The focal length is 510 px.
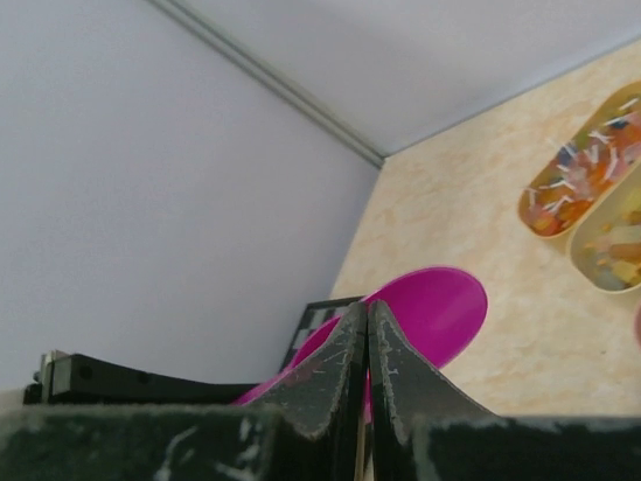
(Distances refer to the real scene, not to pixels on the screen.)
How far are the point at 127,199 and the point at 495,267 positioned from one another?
575 mm

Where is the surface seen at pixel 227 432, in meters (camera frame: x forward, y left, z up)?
(0.033, 0.006, -0.012)

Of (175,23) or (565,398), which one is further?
(175,23)

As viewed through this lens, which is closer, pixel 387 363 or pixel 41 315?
pixel 387 363

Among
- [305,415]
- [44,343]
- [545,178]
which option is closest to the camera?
[305,415]

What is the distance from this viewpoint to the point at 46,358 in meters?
0.29

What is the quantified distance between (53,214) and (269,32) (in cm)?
45.1

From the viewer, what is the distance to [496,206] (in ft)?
2.09

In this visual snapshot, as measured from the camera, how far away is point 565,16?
617mm

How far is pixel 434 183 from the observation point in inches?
31.54

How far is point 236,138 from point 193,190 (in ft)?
0.42

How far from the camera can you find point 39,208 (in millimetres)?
775

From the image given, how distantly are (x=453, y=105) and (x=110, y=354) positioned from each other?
67.3cm

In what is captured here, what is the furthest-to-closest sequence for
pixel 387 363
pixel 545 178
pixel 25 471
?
1. pixel 545 178
2. pixel 387 363
3. pixel 25 471

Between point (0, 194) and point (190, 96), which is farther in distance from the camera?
point (190, 96)

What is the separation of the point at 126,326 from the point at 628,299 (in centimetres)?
69.1

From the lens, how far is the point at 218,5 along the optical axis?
2.882 ft

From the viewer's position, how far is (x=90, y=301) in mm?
786

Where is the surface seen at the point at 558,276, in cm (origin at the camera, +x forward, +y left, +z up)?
(49.1, -24.4, -3.7)

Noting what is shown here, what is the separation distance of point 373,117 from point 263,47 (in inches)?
9.29

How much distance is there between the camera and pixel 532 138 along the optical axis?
0.64 m

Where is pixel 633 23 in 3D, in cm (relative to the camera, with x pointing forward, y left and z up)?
(57.9, -38.7, 26.9)

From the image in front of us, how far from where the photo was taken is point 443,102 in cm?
85.1
